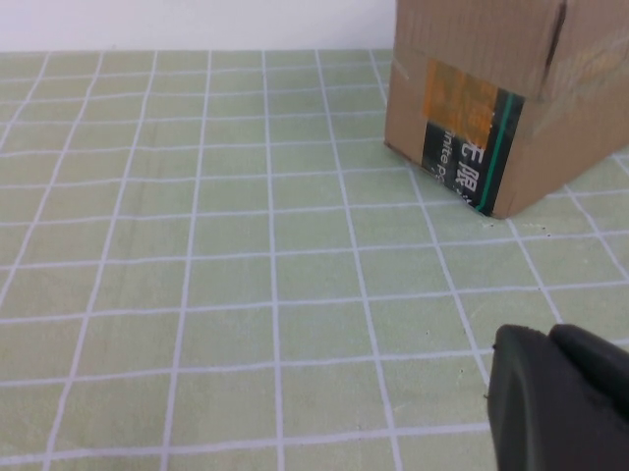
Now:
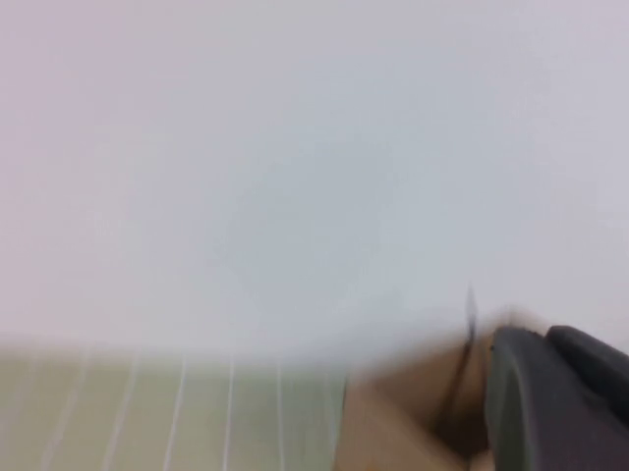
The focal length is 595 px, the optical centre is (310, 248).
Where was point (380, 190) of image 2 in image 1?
out of view
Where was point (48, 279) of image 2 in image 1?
out of view
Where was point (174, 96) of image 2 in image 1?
out of view
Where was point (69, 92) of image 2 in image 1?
out of view
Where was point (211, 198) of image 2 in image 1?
out of view
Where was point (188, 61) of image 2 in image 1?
out of view
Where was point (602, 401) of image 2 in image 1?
on the gripper
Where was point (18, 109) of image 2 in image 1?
out of view
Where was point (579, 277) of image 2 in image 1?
out of view
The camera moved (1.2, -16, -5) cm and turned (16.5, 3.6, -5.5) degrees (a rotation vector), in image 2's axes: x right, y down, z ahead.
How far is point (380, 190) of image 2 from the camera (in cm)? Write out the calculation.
Same point in image 1: out of view, so can't triangulate
Estimated depth ~ 52.1 cm
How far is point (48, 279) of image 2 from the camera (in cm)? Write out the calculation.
Same point in image 1: out of view, so can't triangulate
Estimated depth ~ 56.6 cm
